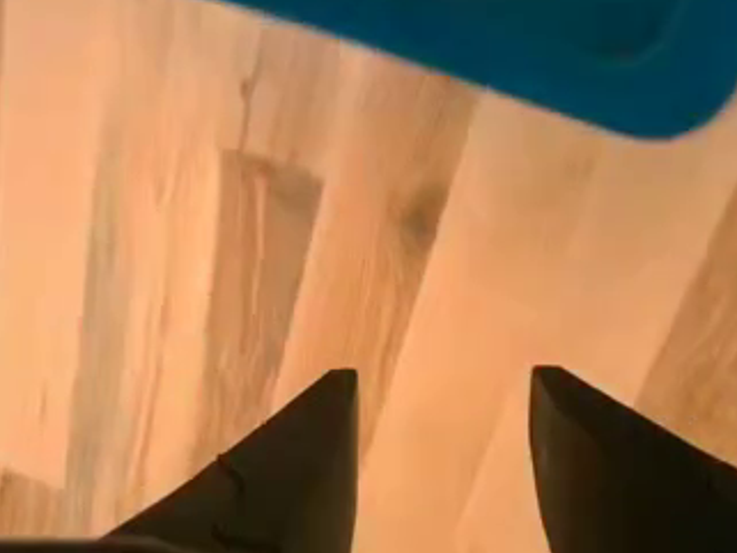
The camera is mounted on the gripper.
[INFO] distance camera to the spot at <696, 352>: 0.257 m
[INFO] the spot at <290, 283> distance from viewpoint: 0.282 m
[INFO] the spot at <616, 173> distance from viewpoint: 0.241 m
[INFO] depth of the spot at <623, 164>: 0.239 m
